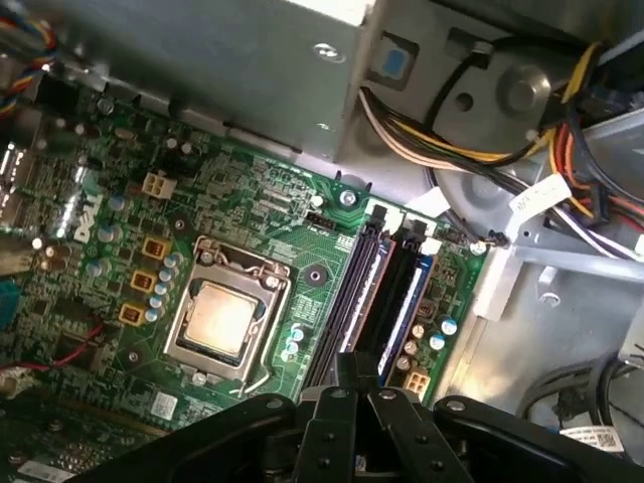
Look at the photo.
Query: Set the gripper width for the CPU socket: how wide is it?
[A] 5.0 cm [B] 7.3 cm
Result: [A]
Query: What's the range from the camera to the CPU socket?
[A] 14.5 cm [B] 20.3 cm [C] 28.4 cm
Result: [B]
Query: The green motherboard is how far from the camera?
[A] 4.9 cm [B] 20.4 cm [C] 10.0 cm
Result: [B]
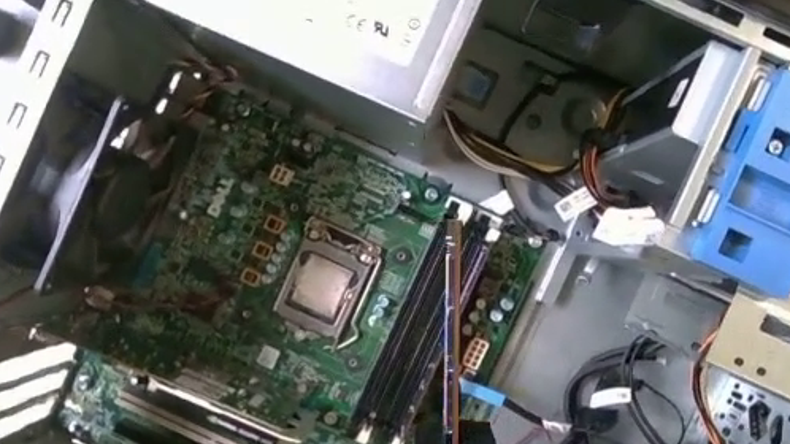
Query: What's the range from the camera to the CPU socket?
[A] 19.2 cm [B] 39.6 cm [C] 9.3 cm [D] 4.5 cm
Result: [B]
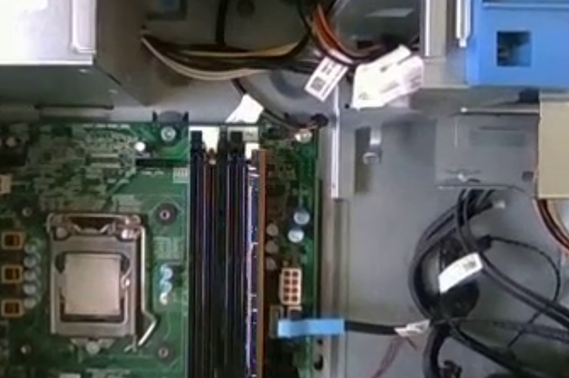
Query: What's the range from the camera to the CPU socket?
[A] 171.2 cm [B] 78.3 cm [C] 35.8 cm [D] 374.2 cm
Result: [C]
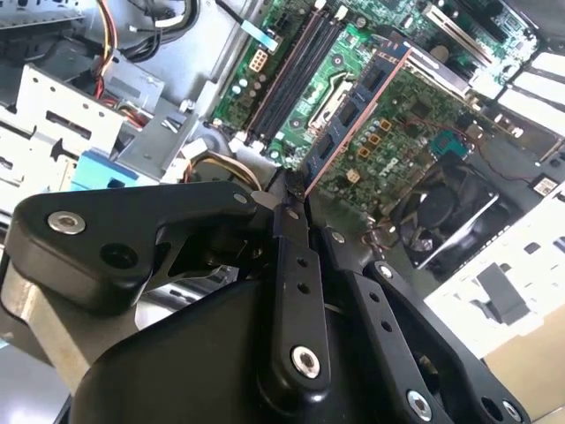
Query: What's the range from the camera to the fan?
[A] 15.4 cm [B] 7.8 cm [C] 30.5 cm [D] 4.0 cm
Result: [C]
